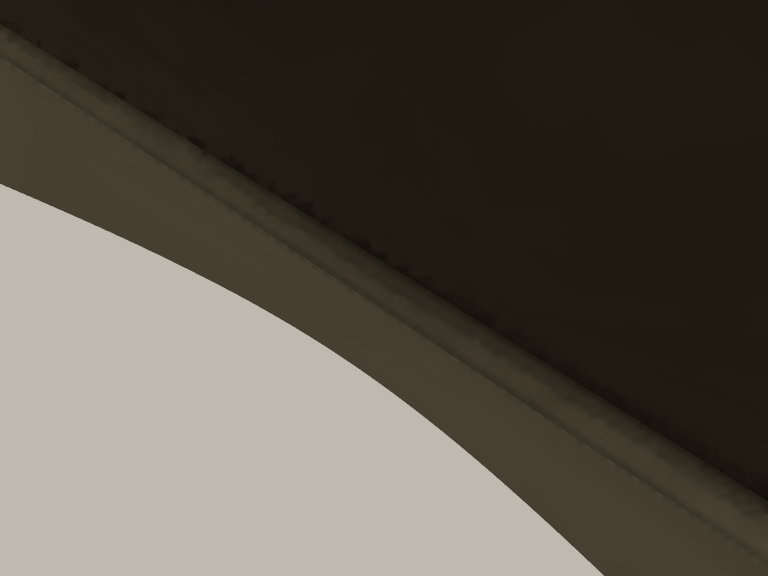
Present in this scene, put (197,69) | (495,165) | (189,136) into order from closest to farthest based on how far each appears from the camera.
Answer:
(495,165)
(197,69)
(189,136)

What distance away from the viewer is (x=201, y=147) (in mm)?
1560

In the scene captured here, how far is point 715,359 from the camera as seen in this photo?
37.9 cm

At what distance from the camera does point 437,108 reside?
271 millimetres

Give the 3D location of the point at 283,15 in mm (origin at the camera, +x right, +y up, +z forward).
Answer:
(-104, 282, 282)

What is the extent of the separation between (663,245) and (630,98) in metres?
0.160

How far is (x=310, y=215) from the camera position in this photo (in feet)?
4.652

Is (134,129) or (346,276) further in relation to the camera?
(134,129)

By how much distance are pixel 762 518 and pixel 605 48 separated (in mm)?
1850

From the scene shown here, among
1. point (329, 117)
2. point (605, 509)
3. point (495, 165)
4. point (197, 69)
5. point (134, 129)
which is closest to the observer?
point (605, 509)

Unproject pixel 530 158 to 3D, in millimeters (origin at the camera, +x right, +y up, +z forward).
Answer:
(139, 123, 259)

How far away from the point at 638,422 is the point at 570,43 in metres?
1.508

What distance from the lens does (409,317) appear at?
1.304 m

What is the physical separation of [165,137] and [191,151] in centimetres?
21.8

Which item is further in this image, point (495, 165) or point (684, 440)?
point (684, 440)

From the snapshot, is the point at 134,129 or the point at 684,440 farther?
the point at 134,129

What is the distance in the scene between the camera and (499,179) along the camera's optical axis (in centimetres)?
31.1

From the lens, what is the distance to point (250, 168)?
1221mm

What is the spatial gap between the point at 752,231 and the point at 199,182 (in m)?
2.000

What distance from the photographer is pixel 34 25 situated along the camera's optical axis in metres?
1.219

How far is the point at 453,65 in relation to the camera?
221 mm

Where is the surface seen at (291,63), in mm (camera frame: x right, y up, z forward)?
(-118, 286, 347)

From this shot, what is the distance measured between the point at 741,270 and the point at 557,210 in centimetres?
15.0
